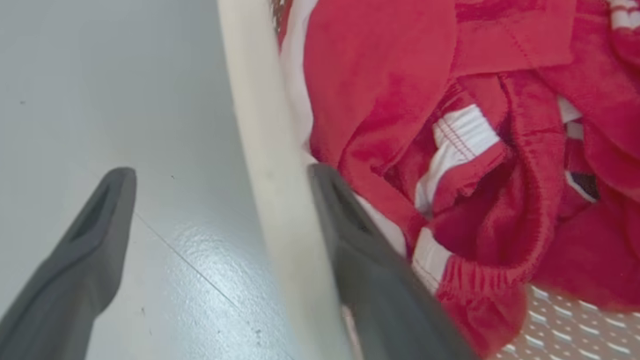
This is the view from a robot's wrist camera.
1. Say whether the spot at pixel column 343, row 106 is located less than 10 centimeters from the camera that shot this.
no
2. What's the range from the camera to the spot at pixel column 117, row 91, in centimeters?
approx. 18.2 centimeters
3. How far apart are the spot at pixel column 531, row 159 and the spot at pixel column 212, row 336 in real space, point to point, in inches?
approx. 5.9 inches
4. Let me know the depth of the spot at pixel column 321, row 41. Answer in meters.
approx. 0.150 meters
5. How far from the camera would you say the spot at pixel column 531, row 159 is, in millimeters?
approx. 176 millimeters
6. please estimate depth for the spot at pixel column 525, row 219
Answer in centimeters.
approx. 17.8 centimeters
